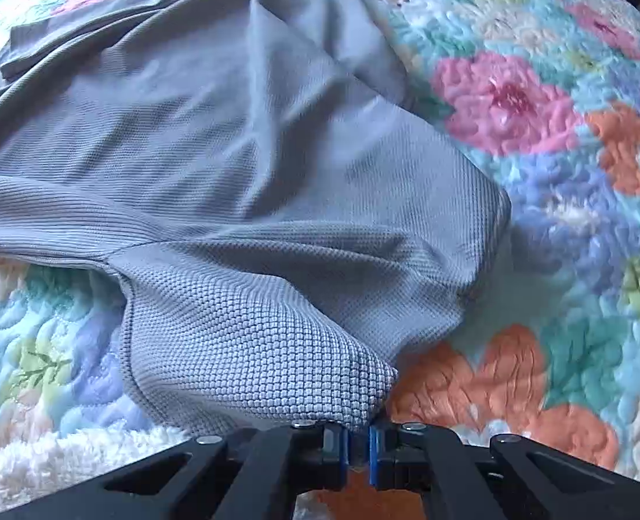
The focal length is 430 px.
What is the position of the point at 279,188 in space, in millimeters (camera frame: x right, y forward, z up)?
(-30, 311, 52)

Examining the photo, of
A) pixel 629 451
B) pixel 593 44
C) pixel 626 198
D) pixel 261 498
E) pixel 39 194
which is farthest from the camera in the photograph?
pixel 593 44

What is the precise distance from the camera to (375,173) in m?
0.309

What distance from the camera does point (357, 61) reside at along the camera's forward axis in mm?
354

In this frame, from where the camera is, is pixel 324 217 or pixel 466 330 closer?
pixel 466 330

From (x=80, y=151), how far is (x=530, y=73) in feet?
1.493

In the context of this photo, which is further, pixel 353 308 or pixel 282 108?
pixel 282 108

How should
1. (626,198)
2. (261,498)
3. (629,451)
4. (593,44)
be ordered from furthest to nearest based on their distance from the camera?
(593,44) → (626,198) → (629,451) → (261,498)

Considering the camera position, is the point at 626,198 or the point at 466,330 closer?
the point at 466,330

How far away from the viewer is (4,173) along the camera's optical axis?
322mm

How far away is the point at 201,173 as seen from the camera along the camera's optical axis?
318 mm

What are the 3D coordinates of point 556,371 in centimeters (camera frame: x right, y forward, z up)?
(15.3, 24.4, -7.0)

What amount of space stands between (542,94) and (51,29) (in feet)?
1.967

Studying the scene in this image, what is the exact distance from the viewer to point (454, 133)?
355mm

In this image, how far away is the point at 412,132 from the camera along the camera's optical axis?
30.2 cm

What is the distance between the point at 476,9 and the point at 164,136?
42.9 centimetres

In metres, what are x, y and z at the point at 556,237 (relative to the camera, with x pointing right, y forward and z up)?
(0.169, 0.280, 0.020)

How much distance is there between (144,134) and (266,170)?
4.69 inches

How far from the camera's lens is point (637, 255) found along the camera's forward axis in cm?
28.3

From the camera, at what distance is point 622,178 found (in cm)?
33.4

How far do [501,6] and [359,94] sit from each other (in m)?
0.359

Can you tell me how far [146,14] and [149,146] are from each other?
206mm

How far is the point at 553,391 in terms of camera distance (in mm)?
237
